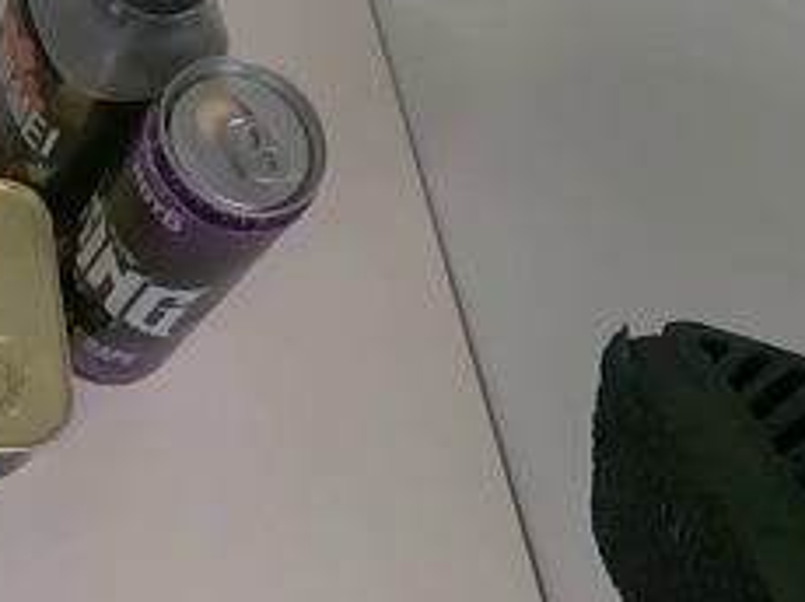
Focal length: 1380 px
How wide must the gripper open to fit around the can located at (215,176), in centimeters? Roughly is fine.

5 centimetres

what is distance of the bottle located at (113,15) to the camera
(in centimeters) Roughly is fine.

43 centimetres

